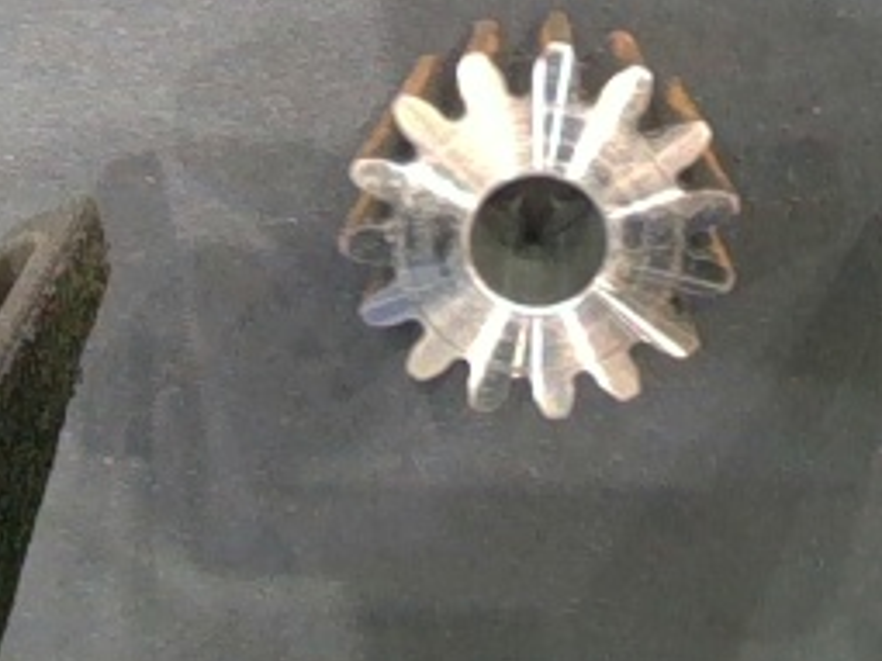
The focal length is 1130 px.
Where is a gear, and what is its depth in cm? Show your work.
Location: (575, 250)
Edge pixels: (413, 78), (642, 342)
Apparent span = √((642 - 413)² + (342 - 78)²) = 349 px
Actual span ≈ 4.1 cm
Distance from the camera = focal length · actual span / apparent span = 1130 · 4.1 / 349 = 13.3 cm
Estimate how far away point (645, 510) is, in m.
0.16
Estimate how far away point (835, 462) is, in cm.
15.3
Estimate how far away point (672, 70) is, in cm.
13.7
